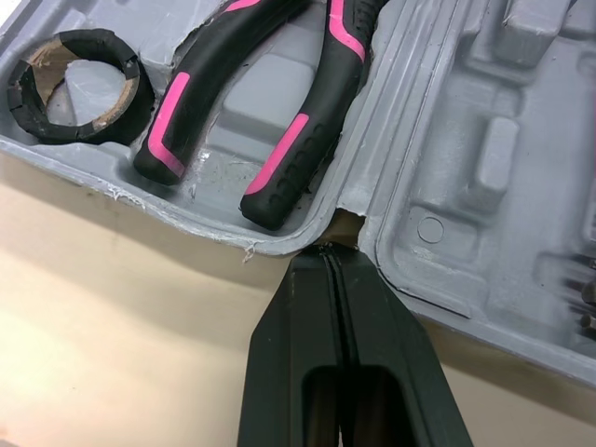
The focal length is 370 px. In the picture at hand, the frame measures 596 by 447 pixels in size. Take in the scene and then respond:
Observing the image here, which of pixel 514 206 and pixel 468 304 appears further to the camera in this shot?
pixel 514 206

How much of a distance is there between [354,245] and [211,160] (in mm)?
51

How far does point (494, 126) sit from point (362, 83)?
0.039 m

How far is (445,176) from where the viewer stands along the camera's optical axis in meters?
0.106

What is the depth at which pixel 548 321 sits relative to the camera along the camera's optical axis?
95mm

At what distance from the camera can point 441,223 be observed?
0.338 ft

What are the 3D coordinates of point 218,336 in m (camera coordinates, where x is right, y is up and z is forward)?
(-0.021, -0.030, 0.100)

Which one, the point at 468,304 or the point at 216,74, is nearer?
the point at 468,304

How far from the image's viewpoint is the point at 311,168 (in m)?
0.100

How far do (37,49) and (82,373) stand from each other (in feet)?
0.338

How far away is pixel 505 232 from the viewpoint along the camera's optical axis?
0.335 feet

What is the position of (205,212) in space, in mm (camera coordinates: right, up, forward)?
(-27, 4, 108)

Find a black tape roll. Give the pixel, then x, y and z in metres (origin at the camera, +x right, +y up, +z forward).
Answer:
(78, 84), at (-0.072, 0.046, 0.120)

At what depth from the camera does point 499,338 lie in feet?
0.265

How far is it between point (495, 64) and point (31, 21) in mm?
156

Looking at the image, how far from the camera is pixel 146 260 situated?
107mm

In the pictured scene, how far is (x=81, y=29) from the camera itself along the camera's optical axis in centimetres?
11.9
